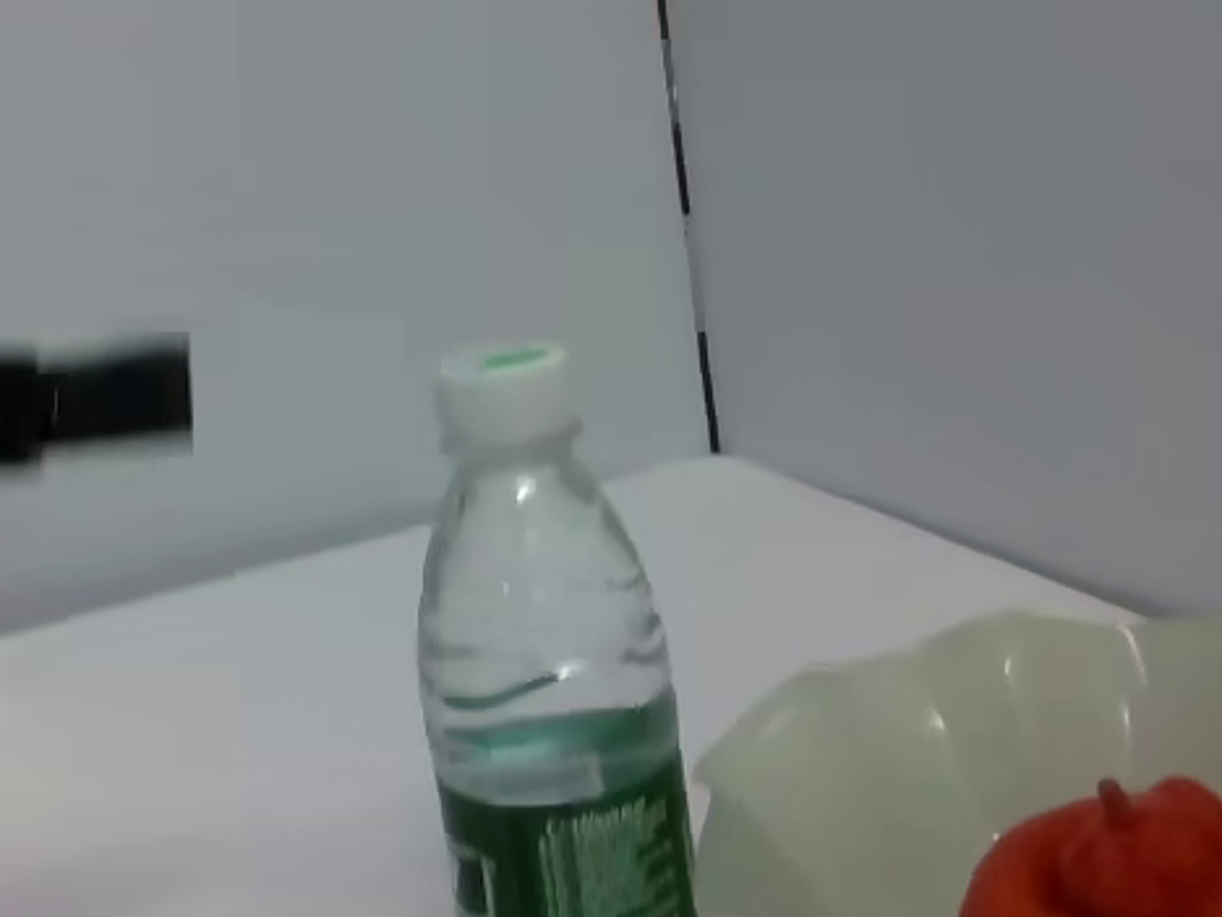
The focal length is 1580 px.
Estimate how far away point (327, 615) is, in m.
0.716
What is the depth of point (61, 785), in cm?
58.7
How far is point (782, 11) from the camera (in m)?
0.736
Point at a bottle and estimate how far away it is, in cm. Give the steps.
Location: (547, 711)
Opposite edges: (418, 651), (662, 625)
Apparent span = √((662 − 418)² + (651 − 625)²) = 245 px
True span ≈ 5.7 cm
Depth = focal length × true span ÷ apparent span = 1580 × 5.7 ÷ 245 = 36.8 cm
